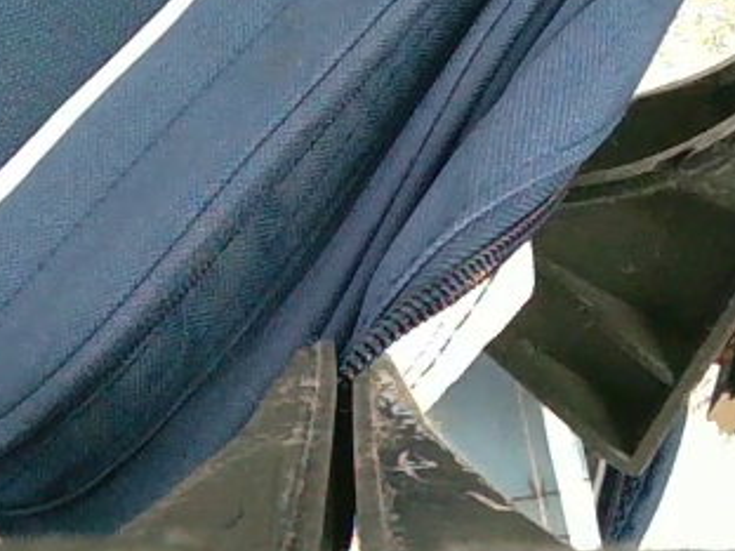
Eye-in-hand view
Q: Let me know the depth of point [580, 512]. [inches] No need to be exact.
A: about 13 inches
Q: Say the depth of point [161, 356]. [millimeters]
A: about 200 millimeters
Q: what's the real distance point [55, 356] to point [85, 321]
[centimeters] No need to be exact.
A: about 1 centimeter
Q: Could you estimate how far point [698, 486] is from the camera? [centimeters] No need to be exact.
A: about 42 centimeters
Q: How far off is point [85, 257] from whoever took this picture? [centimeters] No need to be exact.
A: about 20 centimeters
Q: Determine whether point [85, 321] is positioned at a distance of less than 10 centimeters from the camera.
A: no
